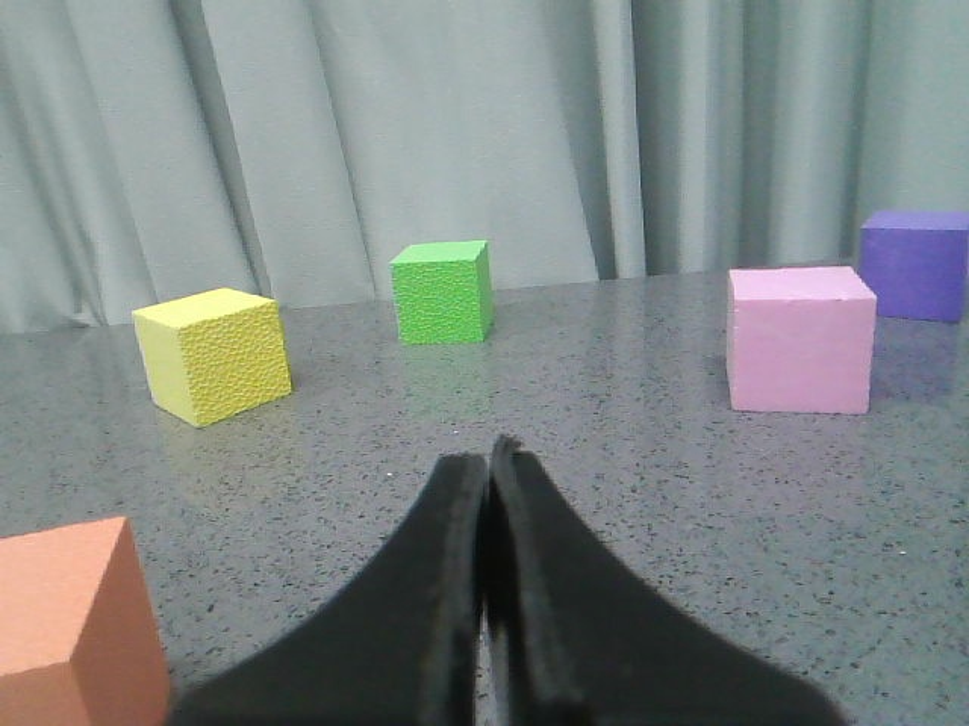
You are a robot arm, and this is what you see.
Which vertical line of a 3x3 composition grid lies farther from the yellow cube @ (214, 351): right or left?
right

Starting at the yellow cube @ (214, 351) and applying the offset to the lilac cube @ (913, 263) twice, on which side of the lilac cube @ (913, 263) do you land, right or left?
right

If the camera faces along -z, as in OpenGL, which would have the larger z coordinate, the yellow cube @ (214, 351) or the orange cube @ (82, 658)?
the orange cube

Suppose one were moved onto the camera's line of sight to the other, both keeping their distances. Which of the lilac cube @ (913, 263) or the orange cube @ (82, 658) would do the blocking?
the orange cube

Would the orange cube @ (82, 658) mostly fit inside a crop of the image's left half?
yes

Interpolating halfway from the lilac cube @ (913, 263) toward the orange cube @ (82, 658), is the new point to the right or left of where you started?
left

